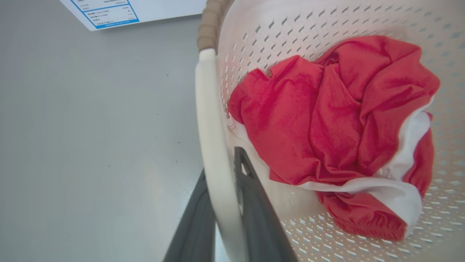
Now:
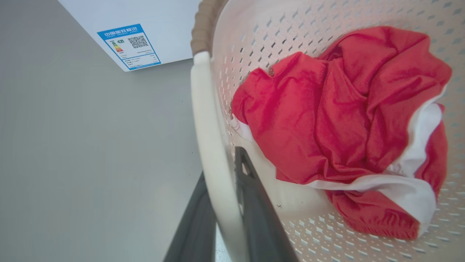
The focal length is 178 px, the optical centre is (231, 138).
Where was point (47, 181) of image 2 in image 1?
[64, 172]
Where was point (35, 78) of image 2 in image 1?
[54, 71]
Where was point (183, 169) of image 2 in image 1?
[194, 165]
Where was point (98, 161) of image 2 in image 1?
[114, 154]
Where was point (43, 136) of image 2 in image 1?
[61, 128]
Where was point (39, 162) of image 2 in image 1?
[57, 153]
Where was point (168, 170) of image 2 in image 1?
[181, 166]
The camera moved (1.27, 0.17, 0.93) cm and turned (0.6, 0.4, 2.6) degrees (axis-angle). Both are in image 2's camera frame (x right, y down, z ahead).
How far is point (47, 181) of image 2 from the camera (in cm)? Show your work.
Match in image 1: (64, 172)
Lens distortion: too large to triangulate
Depth by eye ~ 20.7 cm
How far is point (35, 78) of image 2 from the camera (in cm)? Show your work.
Match in image 1: (54, 71)
Lens distortion: too large to triangulate
Depth by eye ~ 22.0 cm
